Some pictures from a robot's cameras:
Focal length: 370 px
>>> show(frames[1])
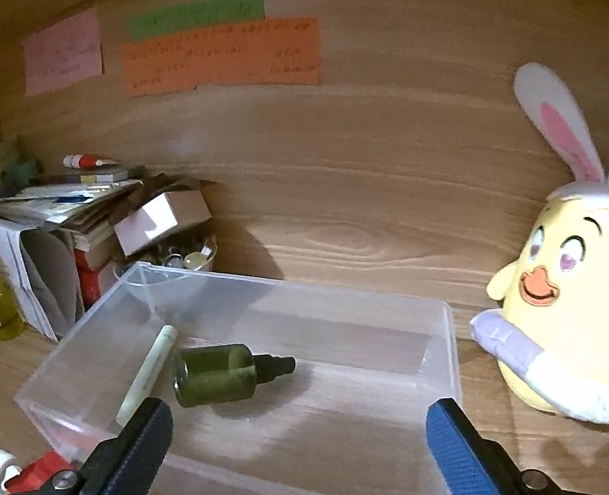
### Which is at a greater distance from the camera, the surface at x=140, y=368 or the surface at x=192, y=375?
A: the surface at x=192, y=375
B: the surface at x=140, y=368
B

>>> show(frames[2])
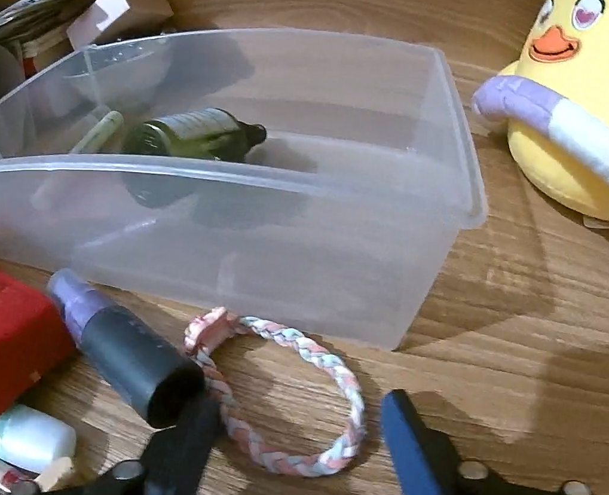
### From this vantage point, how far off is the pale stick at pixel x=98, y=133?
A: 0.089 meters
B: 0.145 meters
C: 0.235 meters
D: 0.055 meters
C

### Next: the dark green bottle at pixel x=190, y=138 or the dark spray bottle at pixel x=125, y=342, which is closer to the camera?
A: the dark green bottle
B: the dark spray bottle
B

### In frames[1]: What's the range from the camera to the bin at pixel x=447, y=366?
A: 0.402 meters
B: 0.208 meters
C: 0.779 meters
B

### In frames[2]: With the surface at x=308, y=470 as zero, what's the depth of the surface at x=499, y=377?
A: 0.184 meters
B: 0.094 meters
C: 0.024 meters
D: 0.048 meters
C

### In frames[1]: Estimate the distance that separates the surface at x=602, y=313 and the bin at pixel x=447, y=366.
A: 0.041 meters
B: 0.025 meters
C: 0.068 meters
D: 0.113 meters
D

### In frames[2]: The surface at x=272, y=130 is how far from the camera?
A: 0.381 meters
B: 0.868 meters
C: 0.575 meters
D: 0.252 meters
D

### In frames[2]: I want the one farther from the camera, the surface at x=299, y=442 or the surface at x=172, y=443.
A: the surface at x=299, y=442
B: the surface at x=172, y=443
A

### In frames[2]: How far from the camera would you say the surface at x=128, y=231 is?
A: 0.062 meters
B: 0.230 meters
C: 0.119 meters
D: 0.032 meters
C

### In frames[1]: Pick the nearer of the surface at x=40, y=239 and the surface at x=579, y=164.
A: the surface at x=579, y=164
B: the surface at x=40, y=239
A

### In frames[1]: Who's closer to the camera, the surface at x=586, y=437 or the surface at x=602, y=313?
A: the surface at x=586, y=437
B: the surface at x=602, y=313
B

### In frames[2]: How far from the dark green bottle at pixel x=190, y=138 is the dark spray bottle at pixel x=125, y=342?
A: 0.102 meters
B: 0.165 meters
A

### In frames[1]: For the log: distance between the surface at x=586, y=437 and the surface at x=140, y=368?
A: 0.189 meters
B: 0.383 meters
B

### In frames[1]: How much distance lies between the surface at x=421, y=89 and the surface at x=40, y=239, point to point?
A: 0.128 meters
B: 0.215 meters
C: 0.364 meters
C

